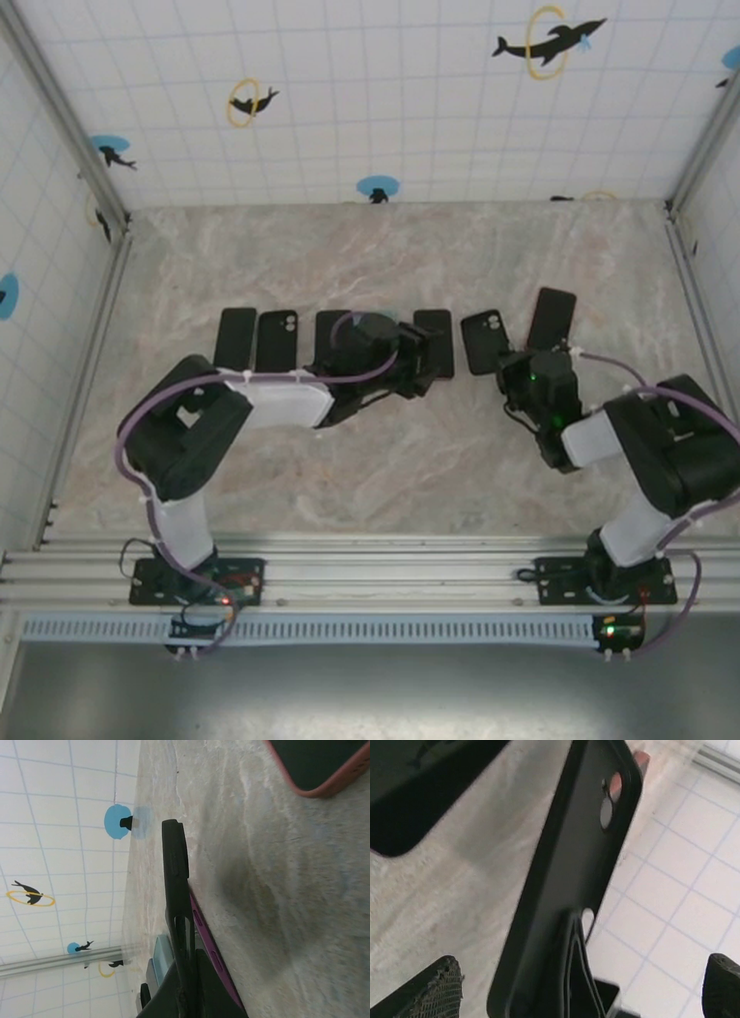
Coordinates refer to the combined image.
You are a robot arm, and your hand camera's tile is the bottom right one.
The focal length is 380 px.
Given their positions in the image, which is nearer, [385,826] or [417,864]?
[385,826]

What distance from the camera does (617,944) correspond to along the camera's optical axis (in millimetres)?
633

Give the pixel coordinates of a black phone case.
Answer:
[574, 834]

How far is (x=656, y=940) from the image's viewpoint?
62.4 centimetres

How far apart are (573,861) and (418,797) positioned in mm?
84

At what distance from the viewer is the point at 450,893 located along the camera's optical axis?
0.678 feet

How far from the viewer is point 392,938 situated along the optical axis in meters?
0.186

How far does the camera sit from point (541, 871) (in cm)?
16.3

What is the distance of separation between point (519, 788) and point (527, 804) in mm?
20

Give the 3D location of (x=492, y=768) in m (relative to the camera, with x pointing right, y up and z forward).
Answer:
(-0.029, 0.051, 0.172)

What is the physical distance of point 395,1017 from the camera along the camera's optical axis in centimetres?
6.9

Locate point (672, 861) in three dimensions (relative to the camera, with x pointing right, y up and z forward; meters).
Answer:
(0.206, 0.030, 0.652)

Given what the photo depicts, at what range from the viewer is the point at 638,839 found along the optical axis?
67.2 centimetres

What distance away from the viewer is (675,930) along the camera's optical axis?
62.4cm

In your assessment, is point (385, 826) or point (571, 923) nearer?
point (385, 826)

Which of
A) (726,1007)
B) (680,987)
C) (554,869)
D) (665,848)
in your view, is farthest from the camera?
(665,848)

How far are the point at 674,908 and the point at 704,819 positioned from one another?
0.566 feet

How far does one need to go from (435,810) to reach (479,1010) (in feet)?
0.952
